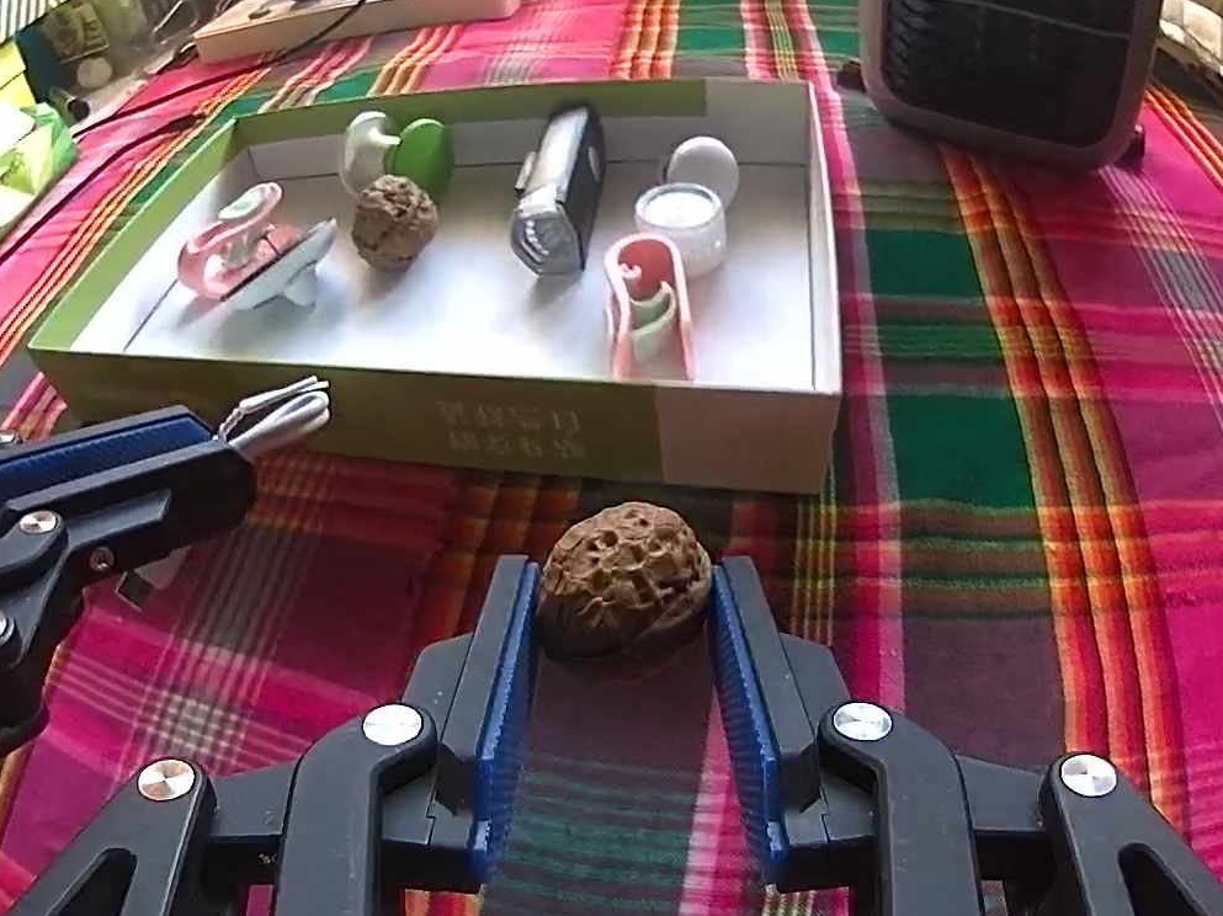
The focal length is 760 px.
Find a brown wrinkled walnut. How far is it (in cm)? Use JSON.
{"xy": [620, 594], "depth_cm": 10.6}
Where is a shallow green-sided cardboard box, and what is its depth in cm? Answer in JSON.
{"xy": [498, 415], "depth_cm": 16.8}
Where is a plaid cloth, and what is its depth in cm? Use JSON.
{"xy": [1178, 425], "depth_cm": 17.0}
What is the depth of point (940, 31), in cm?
23.9
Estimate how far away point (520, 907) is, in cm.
11.7
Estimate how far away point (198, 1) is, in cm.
56.4
